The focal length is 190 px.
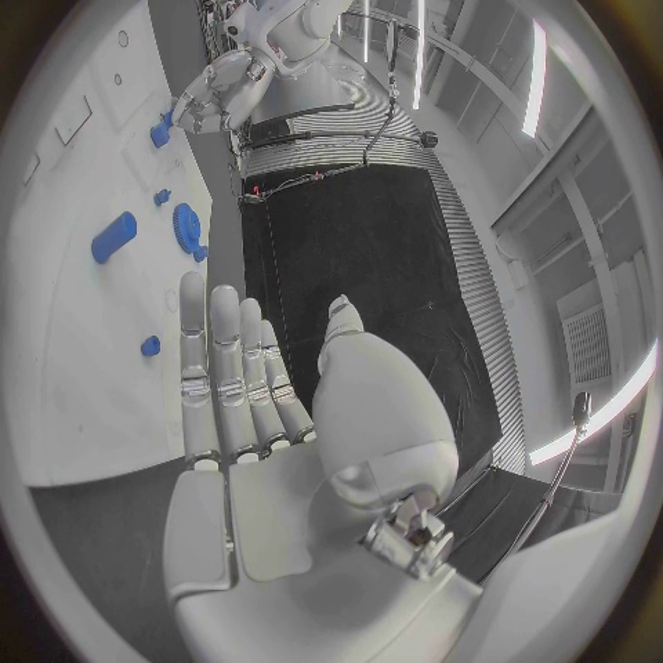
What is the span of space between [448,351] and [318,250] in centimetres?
94.0

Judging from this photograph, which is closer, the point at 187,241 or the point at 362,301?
the point at 187,241

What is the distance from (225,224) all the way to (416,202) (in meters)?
1.292

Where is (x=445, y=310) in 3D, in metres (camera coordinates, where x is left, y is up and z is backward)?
(-0.786, 0.112, -1.076)

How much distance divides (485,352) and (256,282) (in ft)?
5.405

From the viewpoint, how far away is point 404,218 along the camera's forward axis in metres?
1.123

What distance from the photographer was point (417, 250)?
111.1 centimetres

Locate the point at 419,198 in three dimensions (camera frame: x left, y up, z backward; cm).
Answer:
(-70.4, 80.3, -116.7)

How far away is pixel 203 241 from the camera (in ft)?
0.964

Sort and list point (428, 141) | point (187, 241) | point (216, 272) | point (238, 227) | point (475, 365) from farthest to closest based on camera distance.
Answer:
point (475, 365) > point (428, 141) > point (238, 227) > point (216, 272) > point (187, 241)

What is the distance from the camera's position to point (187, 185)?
224 mm

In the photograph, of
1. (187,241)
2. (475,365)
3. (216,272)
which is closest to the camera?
(187,241)

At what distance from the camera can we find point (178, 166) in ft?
0.625

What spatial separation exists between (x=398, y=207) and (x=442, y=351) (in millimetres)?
820

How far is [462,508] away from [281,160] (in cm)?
221.3

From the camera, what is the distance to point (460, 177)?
1.507 metres

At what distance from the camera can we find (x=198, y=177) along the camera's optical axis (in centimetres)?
26.7

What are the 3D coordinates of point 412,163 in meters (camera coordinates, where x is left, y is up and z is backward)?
(-0.752, 1.166, -1.269)

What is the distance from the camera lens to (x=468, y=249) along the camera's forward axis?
1261 mm

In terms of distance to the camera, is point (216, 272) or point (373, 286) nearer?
point (216, 272)

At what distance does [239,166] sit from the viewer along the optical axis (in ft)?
2.325

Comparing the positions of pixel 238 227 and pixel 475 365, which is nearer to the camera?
pixel 238 227

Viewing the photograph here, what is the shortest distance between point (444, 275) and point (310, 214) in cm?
95.8
